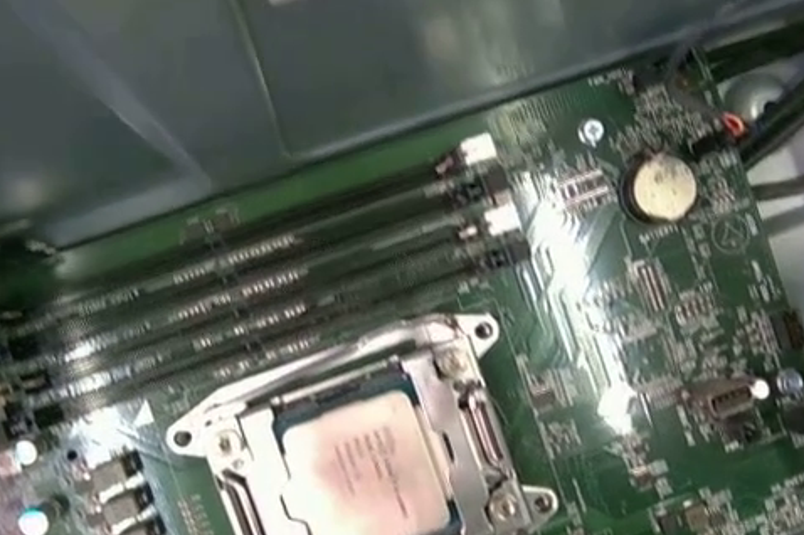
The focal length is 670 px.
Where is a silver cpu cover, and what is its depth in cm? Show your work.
Location: (357, 450)
Endpoints: (230, 519), (498, 428)
Span in pixels = sqrt((498 - 230)**2 + (519 - 428)**2) = 283 px
Real span ~ 8.2 cm
Depth = focal length * real span / span in pixels = 670 * 8.2 / 283 = 19.4 cm
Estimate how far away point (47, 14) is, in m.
0.081
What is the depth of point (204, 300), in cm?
19.4
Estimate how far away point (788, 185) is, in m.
0.224
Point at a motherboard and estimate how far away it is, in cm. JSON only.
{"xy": [502, 335], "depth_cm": 20.3}
